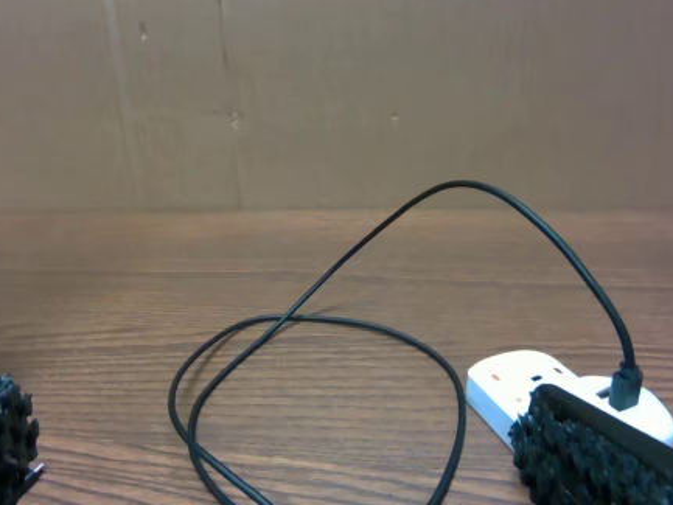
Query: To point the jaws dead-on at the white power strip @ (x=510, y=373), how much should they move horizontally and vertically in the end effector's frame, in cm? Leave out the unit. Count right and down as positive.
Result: 14.1, 14.4
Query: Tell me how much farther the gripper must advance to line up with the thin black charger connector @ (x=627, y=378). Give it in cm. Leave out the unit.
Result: 11.2
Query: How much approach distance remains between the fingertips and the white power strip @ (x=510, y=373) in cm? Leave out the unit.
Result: 17.6
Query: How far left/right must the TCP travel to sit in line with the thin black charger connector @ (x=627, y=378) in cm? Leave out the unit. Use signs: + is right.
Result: 16.0
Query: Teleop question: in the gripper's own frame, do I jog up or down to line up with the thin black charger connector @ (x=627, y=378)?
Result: down
